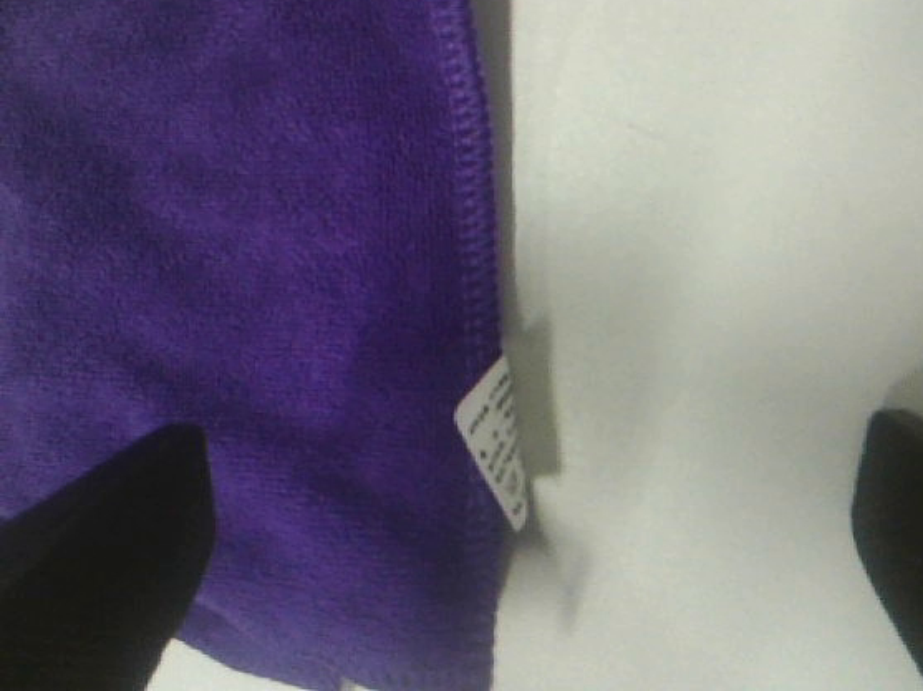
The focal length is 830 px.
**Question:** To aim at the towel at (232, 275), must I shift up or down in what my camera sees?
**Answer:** Up.

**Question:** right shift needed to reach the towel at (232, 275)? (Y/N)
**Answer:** N.

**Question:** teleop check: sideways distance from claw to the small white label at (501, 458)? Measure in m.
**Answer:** Left: 0.005 meters.

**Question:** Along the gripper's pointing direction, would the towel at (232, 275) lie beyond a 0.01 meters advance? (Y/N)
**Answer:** Y.

